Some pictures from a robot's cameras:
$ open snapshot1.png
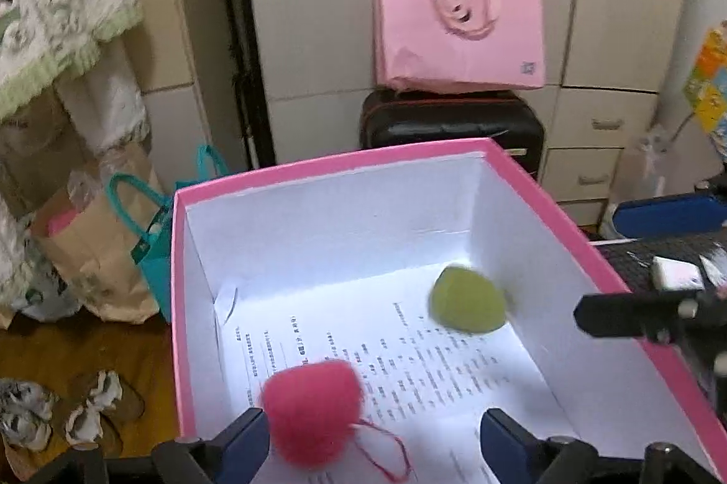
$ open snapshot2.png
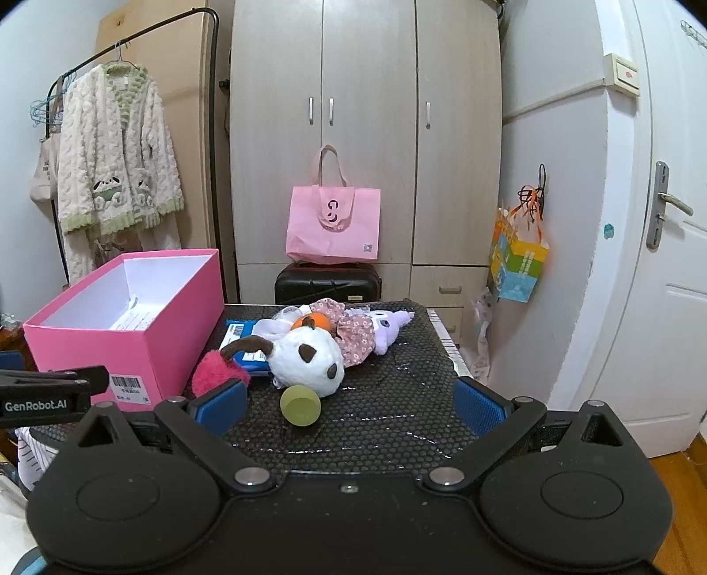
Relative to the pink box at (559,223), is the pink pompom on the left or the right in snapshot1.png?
Left

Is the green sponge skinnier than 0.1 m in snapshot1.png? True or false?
True

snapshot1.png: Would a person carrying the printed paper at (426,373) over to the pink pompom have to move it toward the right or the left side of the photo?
Left

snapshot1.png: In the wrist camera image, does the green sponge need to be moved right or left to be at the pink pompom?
Left

